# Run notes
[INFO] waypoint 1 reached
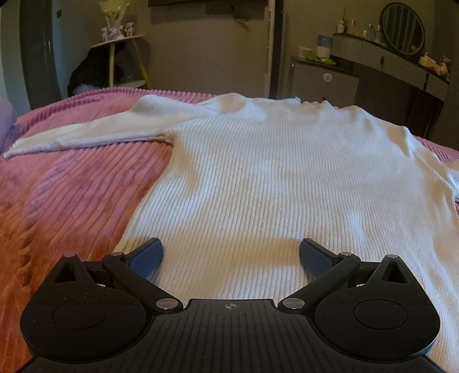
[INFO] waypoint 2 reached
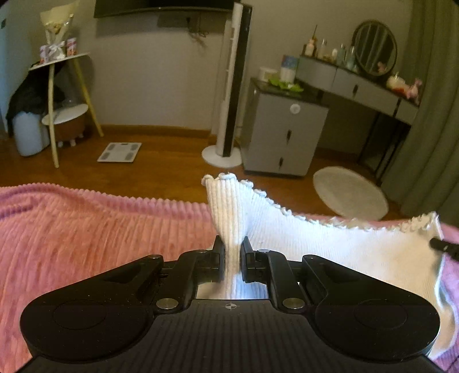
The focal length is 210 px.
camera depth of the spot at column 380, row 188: 1.43 meters
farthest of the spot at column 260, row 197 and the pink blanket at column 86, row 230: the pink blanket at column 86, row 230
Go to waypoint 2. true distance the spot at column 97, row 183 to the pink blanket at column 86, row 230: 0.98 meters
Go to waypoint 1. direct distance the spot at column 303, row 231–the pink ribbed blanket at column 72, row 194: 0.23 meters
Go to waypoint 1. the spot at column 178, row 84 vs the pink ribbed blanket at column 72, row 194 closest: the pink ribbed blanket at column 72, row 194
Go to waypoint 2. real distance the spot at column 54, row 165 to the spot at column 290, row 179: 1.63 meters
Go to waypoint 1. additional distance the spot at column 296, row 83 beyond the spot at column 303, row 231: 0.91 meters
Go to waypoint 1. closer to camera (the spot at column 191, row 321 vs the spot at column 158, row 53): the spot at column 191, row 321
